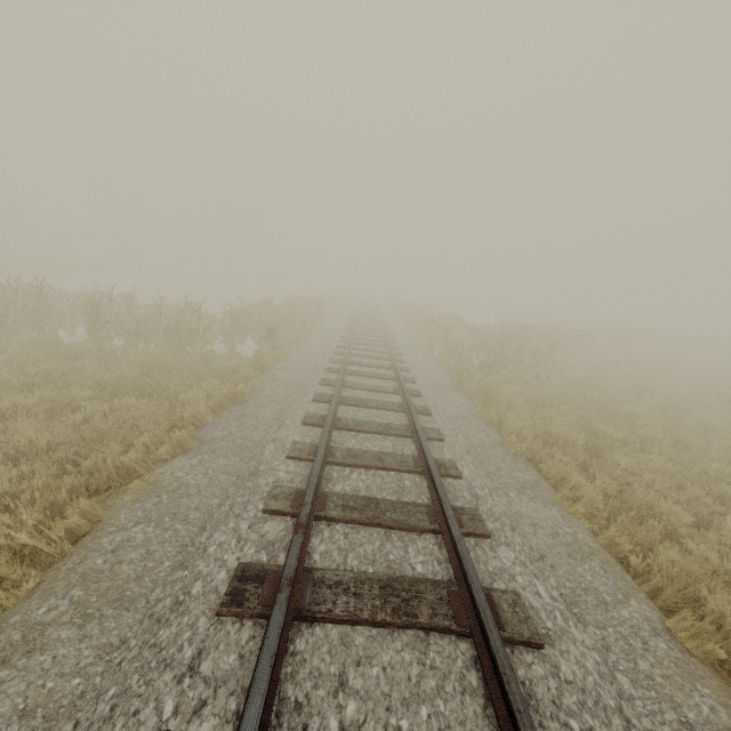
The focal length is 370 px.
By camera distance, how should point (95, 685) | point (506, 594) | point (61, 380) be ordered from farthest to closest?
point (61, 380), point (506, 594), point (95, 685)

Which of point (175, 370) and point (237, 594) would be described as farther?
point (175, 370)

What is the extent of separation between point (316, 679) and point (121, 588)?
182 centimetres

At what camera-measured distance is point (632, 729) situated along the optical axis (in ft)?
7.89

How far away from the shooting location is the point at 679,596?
3.95m

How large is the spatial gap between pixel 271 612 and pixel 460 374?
8.57 metres

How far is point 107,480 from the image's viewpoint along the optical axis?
508 cm

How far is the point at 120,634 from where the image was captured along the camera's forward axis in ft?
8.73

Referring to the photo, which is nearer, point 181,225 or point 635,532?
point 635,532

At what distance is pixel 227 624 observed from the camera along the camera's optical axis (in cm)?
268

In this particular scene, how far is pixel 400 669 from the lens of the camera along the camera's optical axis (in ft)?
8.27

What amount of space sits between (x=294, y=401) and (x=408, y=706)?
18.7 ft

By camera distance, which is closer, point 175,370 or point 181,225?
point 175,370

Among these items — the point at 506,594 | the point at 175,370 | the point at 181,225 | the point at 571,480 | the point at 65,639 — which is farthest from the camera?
the point at 181,225

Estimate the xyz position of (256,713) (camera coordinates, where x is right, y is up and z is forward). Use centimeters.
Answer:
(-59, -188, 197)

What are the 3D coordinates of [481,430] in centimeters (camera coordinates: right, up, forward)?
(241, -134, 760)

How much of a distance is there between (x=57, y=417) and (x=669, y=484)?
10.9 metres

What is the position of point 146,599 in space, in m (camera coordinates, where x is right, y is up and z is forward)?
(-1.77, -1.89, 2.96)

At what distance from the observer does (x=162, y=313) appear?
12.6 m

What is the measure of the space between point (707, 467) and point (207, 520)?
8.69 meters
